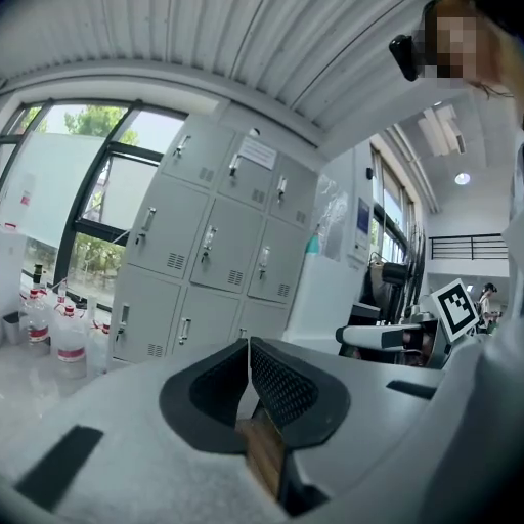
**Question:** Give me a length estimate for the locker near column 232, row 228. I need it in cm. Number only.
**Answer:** 42.8

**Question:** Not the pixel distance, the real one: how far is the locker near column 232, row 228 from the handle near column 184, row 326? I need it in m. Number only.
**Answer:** 0.528

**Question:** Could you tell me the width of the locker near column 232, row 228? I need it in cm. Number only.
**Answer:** 25.1

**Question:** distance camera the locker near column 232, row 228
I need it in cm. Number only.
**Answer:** 74.6

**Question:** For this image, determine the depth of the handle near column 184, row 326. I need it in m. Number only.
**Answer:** 0.676

